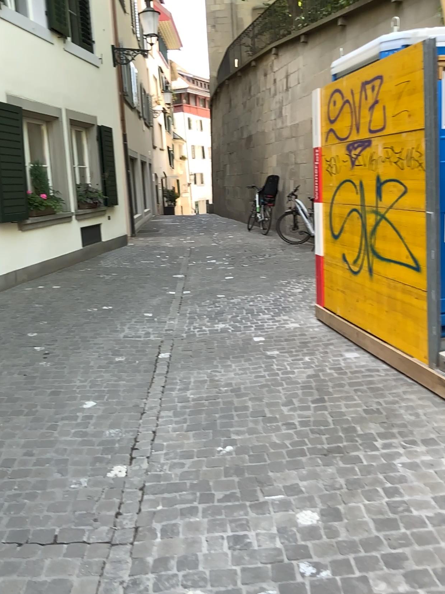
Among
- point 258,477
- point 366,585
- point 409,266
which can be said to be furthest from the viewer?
point 409,266

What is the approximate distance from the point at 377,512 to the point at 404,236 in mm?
1989

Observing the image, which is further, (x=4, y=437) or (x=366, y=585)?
(x=4, y=437)

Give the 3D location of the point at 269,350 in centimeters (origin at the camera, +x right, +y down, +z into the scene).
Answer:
(39, 45, 486)

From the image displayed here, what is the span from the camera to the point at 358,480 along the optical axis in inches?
109

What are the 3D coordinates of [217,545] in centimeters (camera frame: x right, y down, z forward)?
(-2, 101, 236)

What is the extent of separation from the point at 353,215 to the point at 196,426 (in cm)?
222

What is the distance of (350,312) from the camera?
4859 mm

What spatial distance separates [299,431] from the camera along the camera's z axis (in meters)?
3.31

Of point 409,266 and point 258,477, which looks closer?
point 258,477

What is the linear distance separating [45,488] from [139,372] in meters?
1.73

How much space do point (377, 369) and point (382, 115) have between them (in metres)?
1.78

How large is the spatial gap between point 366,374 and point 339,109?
2.09 meters

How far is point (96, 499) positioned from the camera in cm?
274

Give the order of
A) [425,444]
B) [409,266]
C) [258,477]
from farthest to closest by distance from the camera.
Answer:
[409,266]
[425,444]
[258,477]

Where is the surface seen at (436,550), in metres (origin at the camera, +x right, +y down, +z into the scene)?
(0.83, 0.98, 2.24)

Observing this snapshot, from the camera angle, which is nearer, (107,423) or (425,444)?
(425,444)

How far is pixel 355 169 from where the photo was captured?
4523 mm

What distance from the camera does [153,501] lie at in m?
2.71

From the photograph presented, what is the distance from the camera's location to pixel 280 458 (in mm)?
3019

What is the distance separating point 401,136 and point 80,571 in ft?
10.0

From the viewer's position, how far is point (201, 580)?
85.4 inches

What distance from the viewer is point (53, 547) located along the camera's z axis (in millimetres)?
2399
